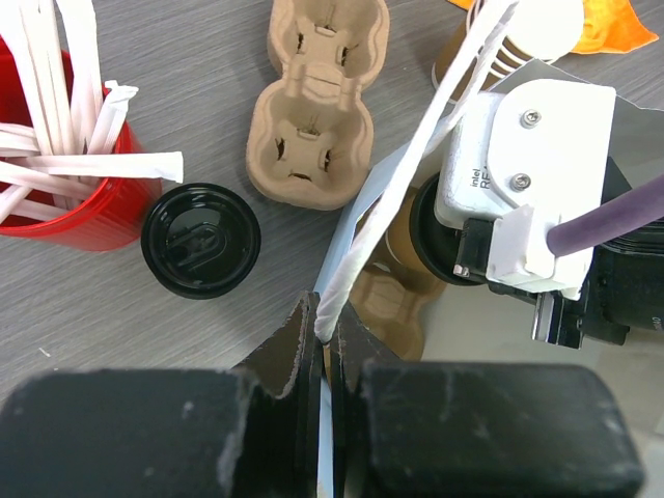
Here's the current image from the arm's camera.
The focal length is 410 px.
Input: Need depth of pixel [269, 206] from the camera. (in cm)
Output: 39.6 cm
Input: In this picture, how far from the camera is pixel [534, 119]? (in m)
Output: 0.119 m
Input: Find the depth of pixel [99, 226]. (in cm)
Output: 26.3 cm
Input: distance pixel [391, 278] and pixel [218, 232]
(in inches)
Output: 6.2 in
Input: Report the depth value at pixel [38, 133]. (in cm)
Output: 24.9 cm
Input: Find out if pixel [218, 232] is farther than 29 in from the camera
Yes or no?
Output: no
